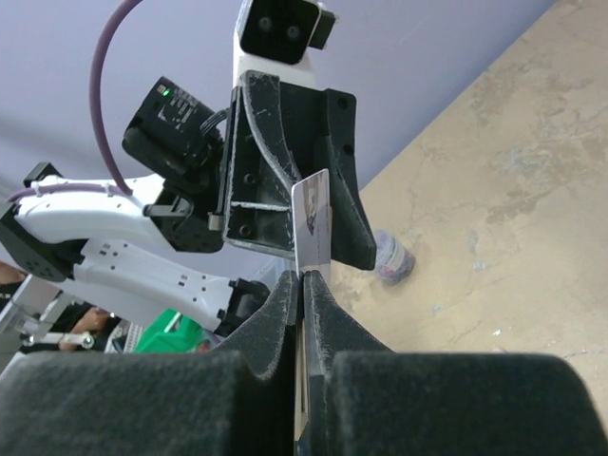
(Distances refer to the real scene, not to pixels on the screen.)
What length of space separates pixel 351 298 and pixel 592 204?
330mm

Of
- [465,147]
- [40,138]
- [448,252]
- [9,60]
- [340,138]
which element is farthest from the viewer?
[40,138]

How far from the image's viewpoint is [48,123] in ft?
2.296

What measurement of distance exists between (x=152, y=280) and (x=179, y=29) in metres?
0.389

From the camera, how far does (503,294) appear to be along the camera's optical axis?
0.417 meters

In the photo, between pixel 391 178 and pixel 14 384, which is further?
pixel 391 178

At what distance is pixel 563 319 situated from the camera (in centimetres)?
35.7

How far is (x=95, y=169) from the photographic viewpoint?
750 mm

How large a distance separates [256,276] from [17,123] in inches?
20.57

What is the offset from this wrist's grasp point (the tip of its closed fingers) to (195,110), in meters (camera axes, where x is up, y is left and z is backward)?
(0.104, 0.079, -0.155)

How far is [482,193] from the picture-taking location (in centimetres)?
52.1

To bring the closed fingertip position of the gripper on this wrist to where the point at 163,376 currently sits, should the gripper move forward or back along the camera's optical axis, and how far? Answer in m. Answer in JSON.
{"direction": "back", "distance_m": 0.117}

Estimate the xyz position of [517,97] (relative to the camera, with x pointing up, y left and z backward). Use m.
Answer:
(0.180, -0.294, -0.567)

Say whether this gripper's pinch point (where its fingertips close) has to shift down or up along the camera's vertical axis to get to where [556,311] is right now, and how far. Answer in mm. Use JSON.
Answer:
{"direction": "down", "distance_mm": 57}

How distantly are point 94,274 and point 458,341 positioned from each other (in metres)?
0.433

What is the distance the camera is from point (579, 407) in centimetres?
3.1

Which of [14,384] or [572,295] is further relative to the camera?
[572,295]

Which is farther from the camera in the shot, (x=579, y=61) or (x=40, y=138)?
(x=40, y=138)

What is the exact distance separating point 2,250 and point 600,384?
3.582ft

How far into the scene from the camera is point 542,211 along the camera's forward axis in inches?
17.15

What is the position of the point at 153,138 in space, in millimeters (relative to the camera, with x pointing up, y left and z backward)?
(64, 108, -296)

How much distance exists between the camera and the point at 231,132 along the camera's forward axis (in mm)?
250

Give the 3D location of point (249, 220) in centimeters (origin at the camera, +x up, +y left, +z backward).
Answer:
(0.4, 3.1, -23.6)

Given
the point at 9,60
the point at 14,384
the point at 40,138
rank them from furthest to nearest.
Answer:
the point at 40,138 > the point at 9,60 > the point at 14,384

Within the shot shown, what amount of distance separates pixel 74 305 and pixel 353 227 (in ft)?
4.052

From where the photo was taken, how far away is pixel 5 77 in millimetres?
653

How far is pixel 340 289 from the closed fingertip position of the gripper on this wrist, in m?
0.509
